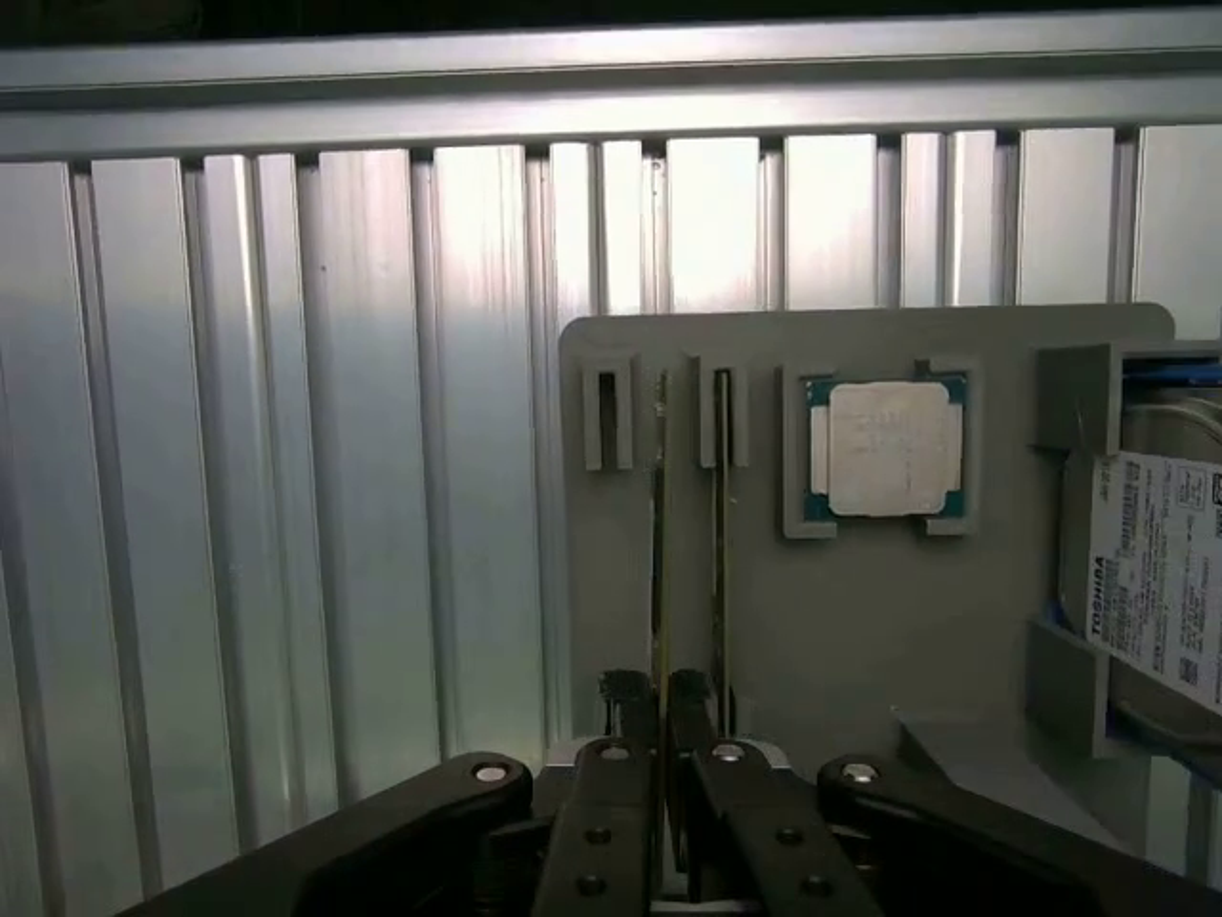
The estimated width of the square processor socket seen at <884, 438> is 48 mm.
